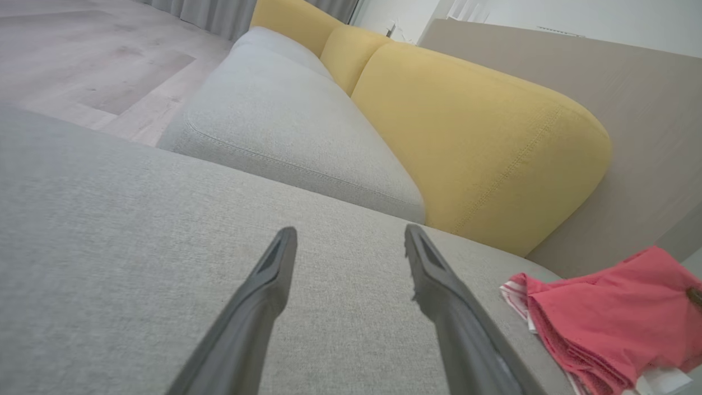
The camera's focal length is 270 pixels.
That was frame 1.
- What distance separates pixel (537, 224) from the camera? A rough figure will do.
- 661 millimeters
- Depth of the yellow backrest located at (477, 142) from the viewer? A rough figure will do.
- 640 millimeters
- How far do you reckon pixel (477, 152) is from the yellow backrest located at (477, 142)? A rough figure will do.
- 29 millimeters
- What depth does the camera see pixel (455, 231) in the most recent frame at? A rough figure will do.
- 645 millimeters
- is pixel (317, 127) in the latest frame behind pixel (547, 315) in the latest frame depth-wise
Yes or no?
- yes
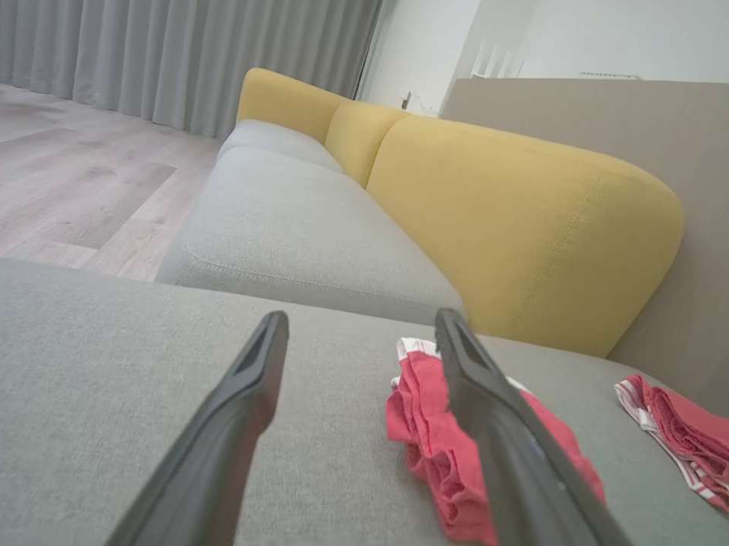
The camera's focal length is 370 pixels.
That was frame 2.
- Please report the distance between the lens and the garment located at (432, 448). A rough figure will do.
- 232 millimeters
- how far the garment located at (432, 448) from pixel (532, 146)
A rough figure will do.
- 754 millimeters
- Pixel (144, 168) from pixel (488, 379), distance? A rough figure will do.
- 2308 millimeters
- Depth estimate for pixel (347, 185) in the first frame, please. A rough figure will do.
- 540 millimeters
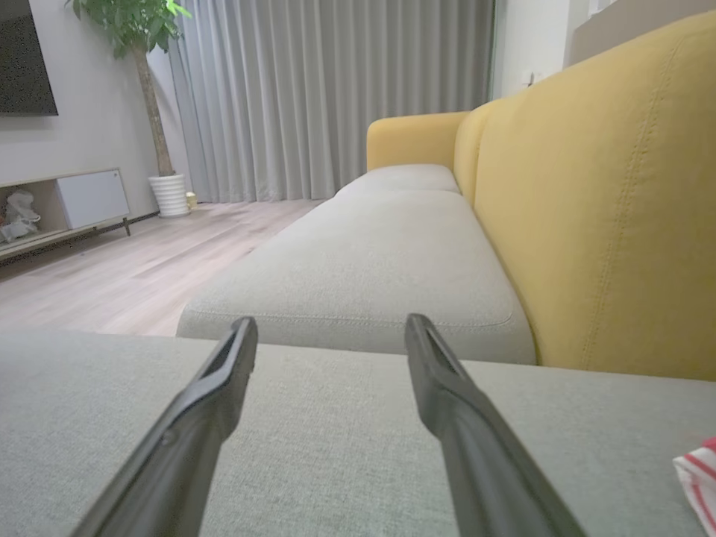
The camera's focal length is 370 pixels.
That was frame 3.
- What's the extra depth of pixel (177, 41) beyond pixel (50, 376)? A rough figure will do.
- 3195 millimeters
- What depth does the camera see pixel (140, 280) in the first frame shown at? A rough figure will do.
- 155 millimeters
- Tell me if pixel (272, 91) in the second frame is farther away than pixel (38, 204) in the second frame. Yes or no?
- yes
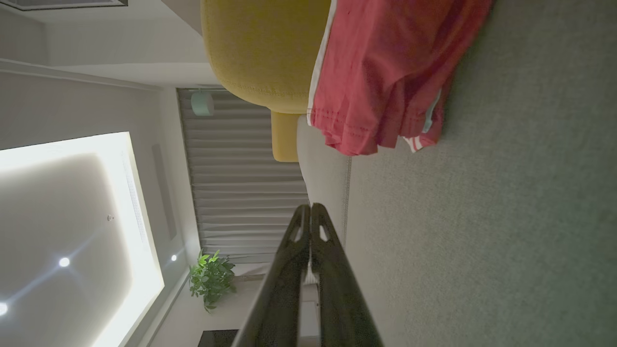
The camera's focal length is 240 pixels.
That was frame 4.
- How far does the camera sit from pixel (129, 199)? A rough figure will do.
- 2535 millimeters
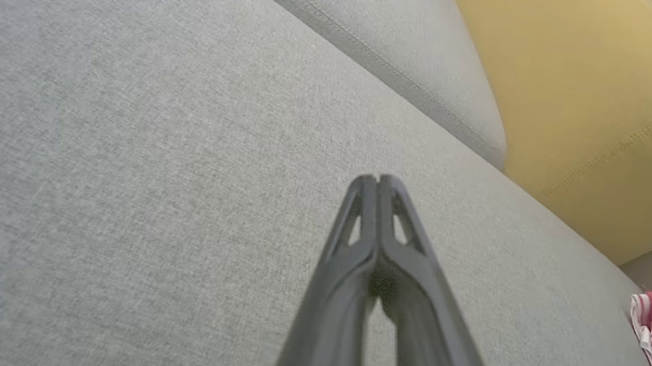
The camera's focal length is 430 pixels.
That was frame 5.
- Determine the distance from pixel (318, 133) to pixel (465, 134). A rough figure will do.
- 436 millimeters
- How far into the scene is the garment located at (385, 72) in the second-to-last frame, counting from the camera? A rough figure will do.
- 134 millimeters
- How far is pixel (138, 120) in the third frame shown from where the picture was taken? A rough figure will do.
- 3175 millimeters
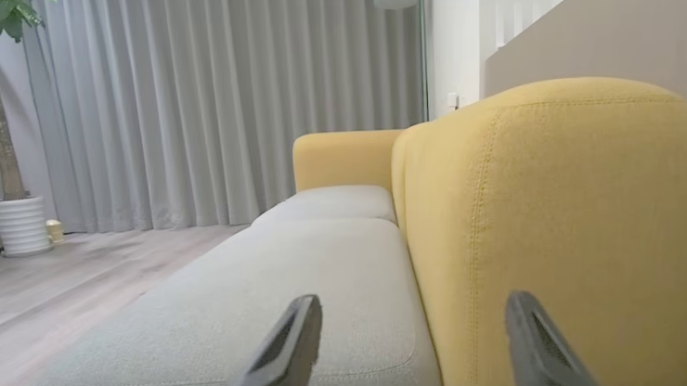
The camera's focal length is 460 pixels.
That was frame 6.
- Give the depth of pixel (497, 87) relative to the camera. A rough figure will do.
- 1608 millimeters
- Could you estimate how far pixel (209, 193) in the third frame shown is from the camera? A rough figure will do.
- 3991 millimeters
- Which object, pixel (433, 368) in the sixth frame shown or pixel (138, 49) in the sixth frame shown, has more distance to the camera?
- pixel (138, 49) in the sixth frame shown
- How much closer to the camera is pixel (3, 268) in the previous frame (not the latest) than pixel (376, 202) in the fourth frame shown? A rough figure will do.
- 147 millimeters
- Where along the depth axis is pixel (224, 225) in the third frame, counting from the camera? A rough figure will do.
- 2837 millimeters
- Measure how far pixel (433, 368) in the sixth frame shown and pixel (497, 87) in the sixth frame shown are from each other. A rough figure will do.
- 1247 millimeters
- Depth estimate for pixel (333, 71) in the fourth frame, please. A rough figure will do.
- 208 millimeters
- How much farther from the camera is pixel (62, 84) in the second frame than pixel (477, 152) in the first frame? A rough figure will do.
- 2307 millimeters
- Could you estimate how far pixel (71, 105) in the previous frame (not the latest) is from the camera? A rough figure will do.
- 191 millimeters
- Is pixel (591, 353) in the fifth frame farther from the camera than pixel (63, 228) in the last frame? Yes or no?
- no
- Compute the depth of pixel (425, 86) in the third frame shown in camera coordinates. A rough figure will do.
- 3397 millimeters
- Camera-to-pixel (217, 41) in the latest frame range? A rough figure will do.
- 3800 millimeters
